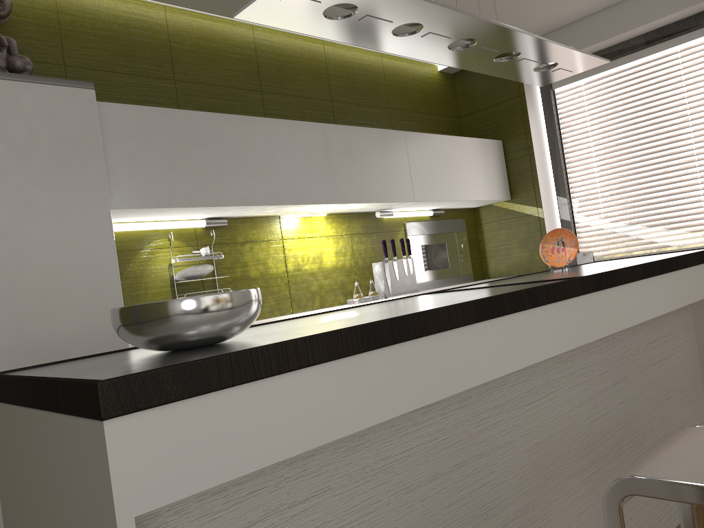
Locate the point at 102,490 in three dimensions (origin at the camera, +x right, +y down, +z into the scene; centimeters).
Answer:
(-35, 32, 86)

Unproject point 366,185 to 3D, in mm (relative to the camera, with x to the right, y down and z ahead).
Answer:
(78, -432, 3372)

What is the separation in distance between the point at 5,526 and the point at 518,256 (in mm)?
3691

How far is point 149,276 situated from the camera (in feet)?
9.22

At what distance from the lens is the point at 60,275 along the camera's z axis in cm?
210

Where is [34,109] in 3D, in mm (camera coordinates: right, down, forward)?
(-1099, -534, 2107)

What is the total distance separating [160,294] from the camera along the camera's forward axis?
9.30 feet

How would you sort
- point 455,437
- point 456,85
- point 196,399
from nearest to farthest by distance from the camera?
point 196,399
point 455,437
point 456,85

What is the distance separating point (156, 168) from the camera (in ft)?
8.32

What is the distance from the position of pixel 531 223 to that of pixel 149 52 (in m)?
2.71

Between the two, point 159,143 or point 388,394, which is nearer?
point 388,394

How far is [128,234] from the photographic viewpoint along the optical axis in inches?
109

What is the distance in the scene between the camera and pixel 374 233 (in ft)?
12.6

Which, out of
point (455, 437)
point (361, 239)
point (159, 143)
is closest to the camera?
point (455, 437)

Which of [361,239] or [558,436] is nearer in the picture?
[558,436]

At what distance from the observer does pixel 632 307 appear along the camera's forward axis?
204 cm

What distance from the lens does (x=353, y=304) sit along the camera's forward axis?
11.5 ft

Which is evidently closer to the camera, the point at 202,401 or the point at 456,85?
the point at 202,401

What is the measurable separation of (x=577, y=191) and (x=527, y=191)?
335mm

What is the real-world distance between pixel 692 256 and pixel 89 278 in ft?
7.67

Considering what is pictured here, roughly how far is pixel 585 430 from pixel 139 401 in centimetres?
174

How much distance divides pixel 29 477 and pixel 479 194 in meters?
3.43

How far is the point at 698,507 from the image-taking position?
271cm
